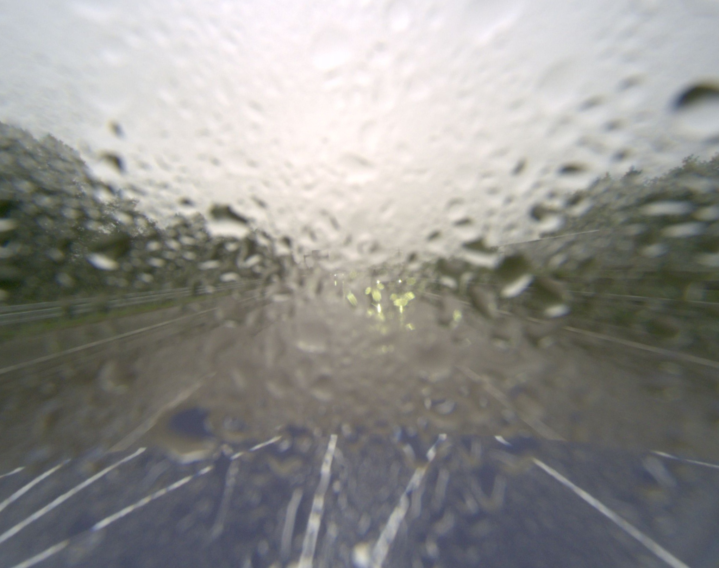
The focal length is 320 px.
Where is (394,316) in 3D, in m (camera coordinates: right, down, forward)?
(1.14, 1.12, 11.27)

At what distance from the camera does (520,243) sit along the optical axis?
36254 mm

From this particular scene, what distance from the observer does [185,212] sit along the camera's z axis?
45.5 meters

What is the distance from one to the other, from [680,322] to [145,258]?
41.8 meters

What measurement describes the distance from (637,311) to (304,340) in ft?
25.0

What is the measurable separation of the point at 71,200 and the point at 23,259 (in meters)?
6.30

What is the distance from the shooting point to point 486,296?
15.0 metres

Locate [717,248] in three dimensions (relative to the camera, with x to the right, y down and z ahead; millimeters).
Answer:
(28081, -2851, 27766)

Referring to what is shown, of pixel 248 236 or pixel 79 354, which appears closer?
pixel 79 354

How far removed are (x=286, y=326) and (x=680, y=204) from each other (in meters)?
47.7

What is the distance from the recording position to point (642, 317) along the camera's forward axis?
7.63m

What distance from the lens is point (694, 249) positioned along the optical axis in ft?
95.1

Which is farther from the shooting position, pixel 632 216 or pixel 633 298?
pixel 632 216

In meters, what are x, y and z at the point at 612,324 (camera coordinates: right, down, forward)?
(6.02, 0.95, 8.28)

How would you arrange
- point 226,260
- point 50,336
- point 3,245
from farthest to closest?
point 226,260, point 3,245, point 50,336

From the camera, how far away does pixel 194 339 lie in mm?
8158

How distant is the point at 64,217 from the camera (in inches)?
923

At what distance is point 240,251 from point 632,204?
228 feet

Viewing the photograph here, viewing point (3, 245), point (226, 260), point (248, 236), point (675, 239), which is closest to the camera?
point (3, 245)

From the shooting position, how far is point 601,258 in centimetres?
2556

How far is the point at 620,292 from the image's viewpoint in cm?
902

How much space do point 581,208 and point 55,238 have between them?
218 ft

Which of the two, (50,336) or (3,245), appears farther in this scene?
(3,245)
